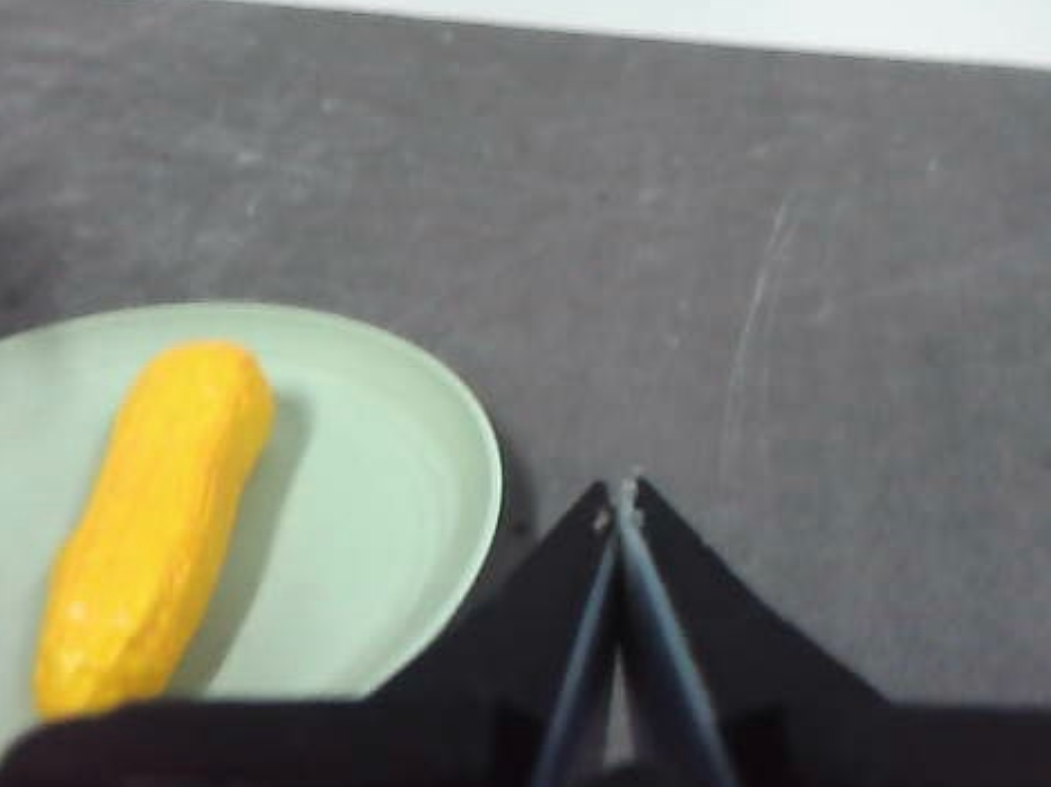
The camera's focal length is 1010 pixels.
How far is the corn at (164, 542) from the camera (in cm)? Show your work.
Real size ≈ 3.7 cm
Opposite edges: (83, 508), (219, 566)
Size in the image = √((219 - 83)² + (566 - 508)²) = 148 px
Depth = focal length · real size / size in the image = 1010 · 3.7 / 148 = 25.2 cm
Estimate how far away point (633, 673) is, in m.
0.11
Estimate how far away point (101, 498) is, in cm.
26.6
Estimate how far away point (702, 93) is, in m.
0.67
